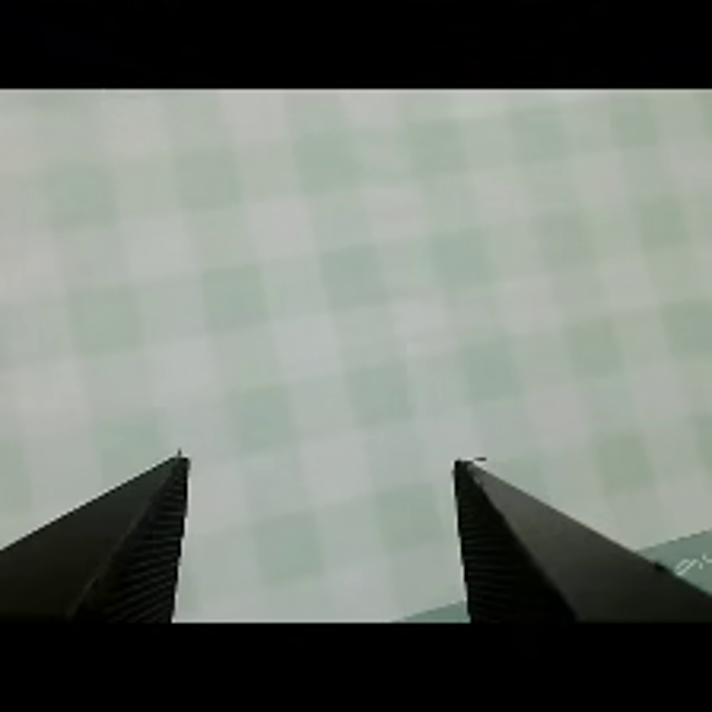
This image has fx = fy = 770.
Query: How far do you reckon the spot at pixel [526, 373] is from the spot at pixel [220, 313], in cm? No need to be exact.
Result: about 20 centimetres
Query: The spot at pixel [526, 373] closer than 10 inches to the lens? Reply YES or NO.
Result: NO
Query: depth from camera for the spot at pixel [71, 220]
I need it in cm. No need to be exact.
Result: about 46 centimetres
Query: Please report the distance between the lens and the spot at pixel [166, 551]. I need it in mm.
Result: about 108 millimetres
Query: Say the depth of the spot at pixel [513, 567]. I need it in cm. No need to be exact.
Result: about 9 centimetres
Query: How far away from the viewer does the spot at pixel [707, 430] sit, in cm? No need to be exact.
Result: about 53 centimetres
